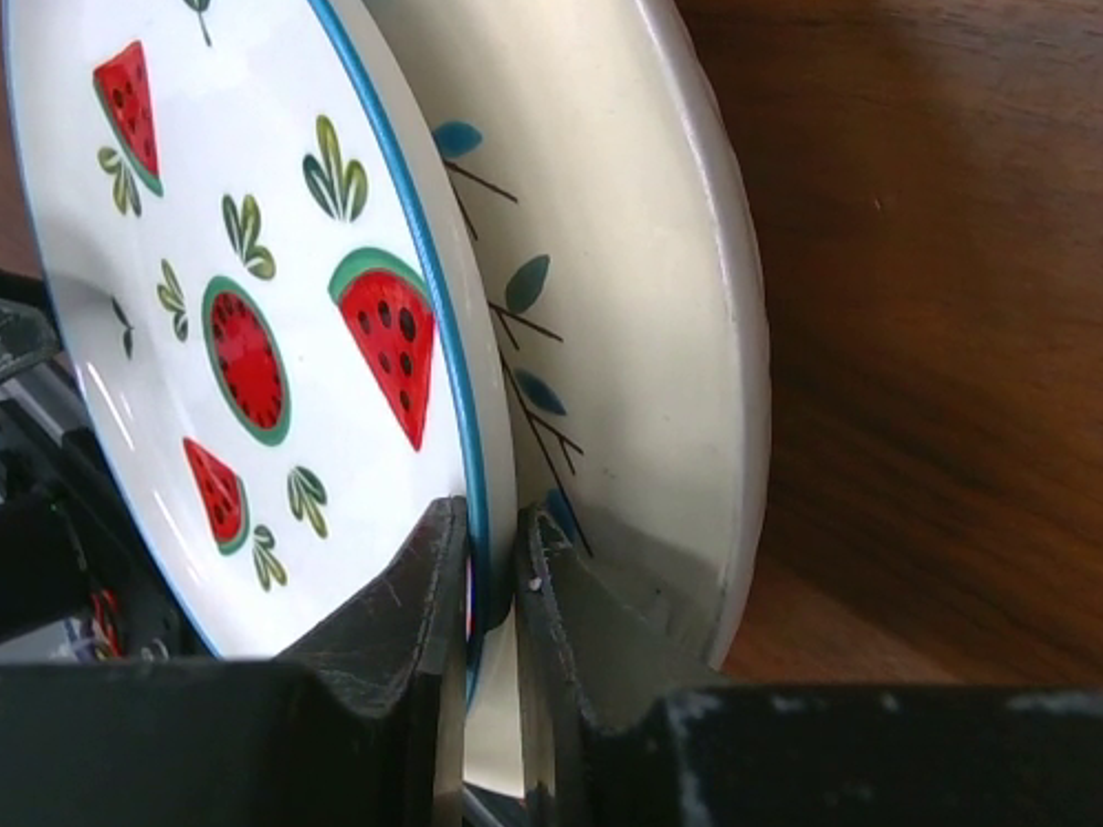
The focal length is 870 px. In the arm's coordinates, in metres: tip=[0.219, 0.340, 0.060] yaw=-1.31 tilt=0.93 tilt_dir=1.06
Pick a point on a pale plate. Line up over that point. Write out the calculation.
Pale plate: at (628, 290)
Going straight down, the gripper lands at: (654, 453)
Gap right in the picture ≈ 0.023 m (measured parallel to the ground, though from here the point appears left of the landing spot)
Gap up in the picture ≈ 0.040 m
Picture right, in the arm's axes = (cos(yaw), sin(yaw)) = (cos(-1.31), sin(-1.31)) = (0.258, -0.966)
Picture up, in the arm's axes = (-sin(yaw), cos(yaw)) = (0.966, 0.258)
Move = gap right · picture right + gap up · picture up = 0.023 · (0.258, -0.966) + 0.040 · (0.966, 0.258) = (0.045, -0.012) m
New position = tip + move = (0.219, 0.340) + (0.045, -0.012) = (0.264, 0.328) m
Length of the move = √(0.045² + (-0.012)²) = 0.047 m
Lined up before the move (within 0.02 m)? 0.047 ≥ 0.02, so no
